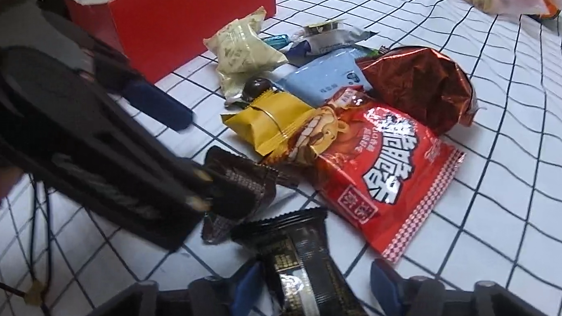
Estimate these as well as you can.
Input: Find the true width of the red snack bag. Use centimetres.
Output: 10.0
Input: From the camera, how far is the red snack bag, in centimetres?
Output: 18.7
